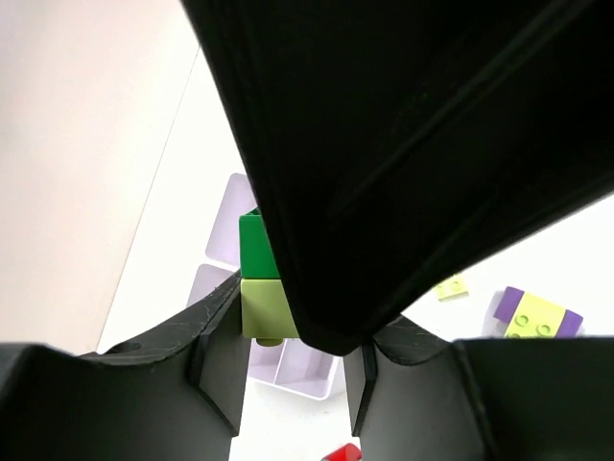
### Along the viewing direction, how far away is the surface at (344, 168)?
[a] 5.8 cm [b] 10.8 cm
[a]

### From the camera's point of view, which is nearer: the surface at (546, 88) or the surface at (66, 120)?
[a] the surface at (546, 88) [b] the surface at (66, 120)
[a]

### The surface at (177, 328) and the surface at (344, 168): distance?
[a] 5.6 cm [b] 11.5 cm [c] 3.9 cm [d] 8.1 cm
[a]

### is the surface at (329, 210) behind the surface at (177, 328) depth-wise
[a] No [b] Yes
[a]

